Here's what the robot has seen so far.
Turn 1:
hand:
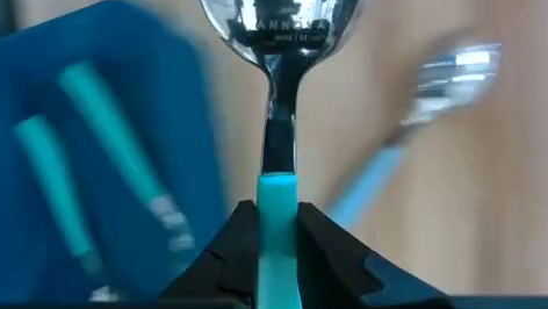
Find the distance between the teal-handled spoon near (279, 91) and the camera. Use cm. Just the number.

10.4

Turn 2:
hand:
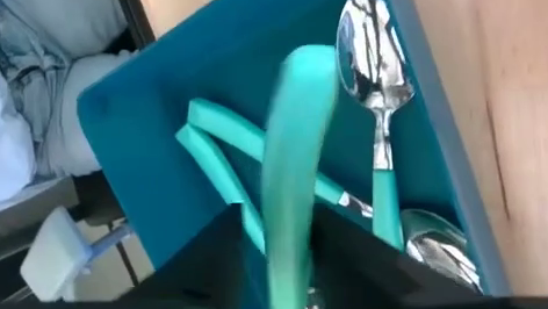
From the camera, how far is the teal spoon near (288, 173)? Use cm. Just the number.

10.0

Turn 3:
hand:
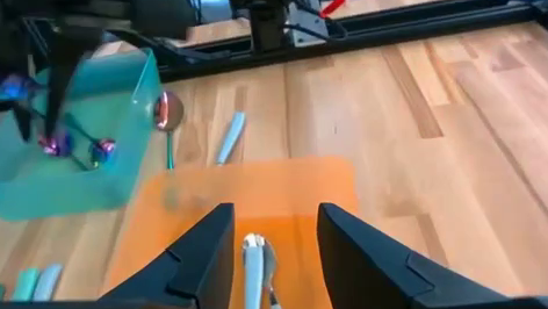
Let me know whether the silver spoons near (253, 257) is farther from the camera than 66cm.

No

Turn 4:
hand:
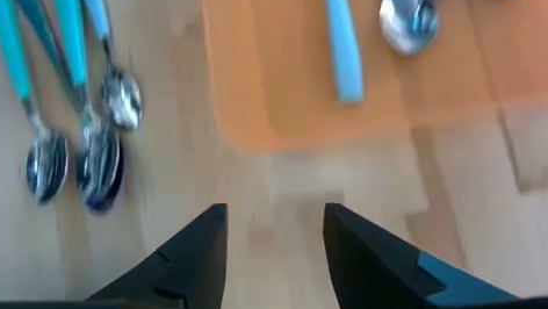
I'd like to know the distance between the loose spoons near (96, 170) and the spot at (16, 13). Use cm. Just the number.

16.0

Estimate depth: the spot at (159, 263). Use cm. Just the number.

6.9

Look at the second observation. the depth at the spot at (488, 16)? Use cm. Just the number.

16.1

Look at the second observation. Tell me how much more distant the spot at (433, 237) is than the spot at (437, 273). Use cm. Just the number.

12.2

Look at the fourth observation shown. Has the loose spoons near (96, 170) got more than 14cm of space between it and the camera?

Yes

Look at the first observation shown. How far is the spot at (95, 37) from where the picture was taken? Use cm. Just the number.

21.7

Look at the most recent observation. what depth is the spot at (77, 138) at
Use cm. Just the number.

26.7

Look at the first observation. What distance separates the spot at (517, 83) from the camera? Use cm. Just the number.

18.7

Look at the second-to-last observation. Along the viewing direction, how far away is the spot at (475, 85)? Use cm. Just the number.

46.8

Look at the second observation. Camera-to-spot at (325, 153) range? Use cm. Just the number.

22.0

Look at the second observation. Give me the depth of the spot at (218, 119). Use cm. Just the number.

23.9

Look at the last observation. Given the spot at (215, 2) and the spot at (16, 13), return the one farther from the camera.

spot at (16, 13)

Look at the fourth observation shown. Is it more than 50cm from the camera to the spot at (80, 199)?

No

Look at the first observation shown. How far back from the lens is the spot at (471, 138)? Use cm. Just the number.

19.7

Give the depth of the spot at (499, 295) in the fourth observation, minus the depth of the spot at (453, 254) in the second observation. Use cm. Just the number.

-12.5

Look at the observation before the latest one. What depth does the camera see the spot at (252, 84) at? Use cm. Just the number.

55.1

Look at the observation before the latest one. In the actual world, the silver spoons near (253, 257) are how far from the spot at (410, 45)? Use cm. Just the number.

39.1

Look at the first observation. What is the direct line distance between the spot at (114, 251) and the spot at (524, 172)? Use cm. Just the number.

27.1

